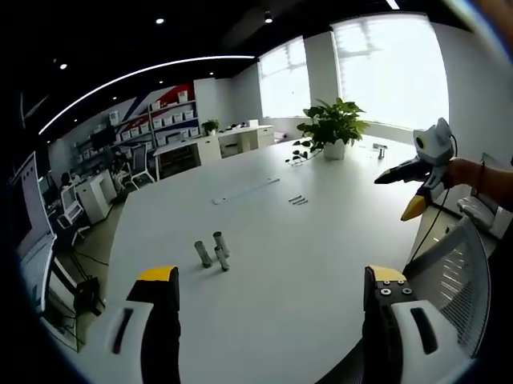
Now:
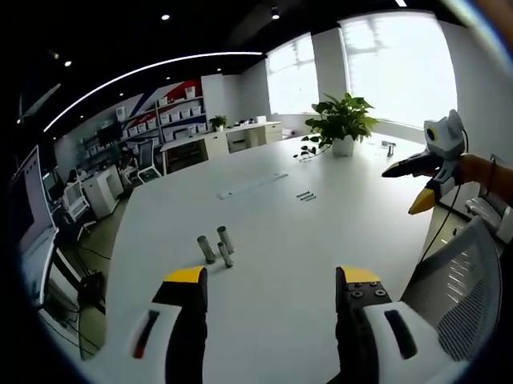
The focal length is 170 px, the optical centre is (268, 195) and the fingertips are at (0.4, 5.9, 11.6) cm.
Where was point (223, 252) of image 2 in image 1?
[220, 256]
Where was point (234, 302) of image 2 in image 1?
[231, 303]
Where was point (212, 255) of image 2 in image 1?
[209, 259]
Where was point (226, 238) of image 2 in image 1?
[222, 242]
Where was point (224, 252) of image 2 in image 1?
[220, 256]
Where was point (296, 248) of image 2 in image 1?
[289, 251]
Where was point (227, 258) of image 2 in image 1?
[223, 262]
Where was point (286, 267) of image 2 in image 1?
[281, 270]
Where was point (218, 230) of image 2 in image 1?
[214, 235]
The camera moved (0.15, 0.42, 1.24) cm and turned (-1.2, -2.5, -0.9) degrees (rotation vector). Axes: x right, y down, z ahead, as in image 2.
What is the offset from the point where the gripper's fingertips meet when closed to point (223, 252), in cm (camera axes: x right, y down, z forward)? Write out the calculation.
Match in image 1: (220, 256)
Lens distortion: small
With the camera's turn undone = (220, 256) rotated by (1.2, 2.5, 0.9) degrees = (227, 251)
Parallax in x = 227 - 223 = 4 px, too small to triangulate
Depth ~ 29.8 cm
Right of the camera ~ -8.3 cm
Down from the camera ~ 10.8 cm
From the fingertips = (right, down, depth) - fingertips = (-8.3, 10.8, 29.8) - (0.4, 5.9, 11.6) = (-8.7, 4.9, 18.2) cm
Is that point where the fingertips would close? no
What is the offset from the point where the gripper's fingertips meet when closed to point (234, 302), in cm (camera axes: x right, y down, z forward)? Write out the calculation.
Match in image 1: (231, 303)
Lens distortion: too large to triangulate
Depth ~ 24.6 cm
Right of the camera ~ -5.8 cm
Down from the camera ~ 18.4 cm
From the fingertips = (right, down, depth) - fingertips = (-5.8, 18.4, 24.6) - (0.4, 5.9, 11.6) = (-6.2, 12.5, 13.0) cm
Is that point where the fingertips would close? no
